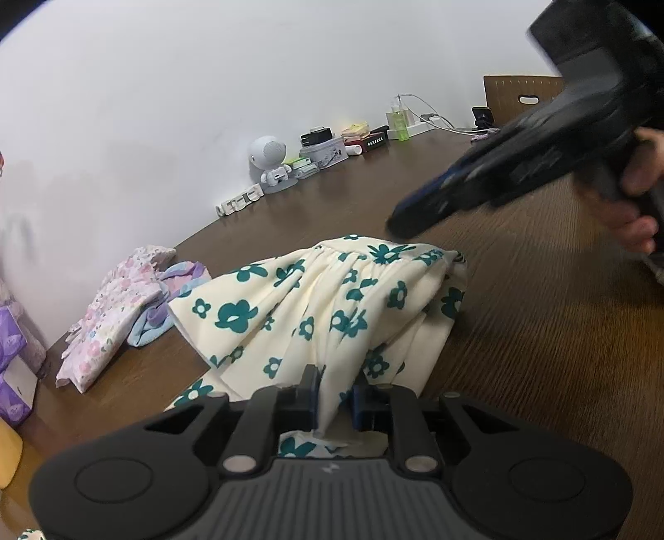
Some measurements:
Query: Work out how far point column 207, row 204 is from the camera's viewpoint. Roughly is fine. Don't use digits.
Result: Sixty-three centimetres
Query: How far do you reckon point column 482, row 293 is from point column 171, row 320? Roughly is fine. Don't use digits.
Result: Thirty-one centimetres
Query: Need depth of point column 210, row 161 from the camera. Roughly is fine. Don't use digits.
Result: Sixty centimetres
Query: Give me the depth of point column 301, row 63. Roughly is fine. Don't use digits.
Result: Sixty-four centimetres
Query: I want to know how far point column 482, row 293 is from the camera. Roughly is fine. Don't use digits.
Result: Twenty-two centimetres
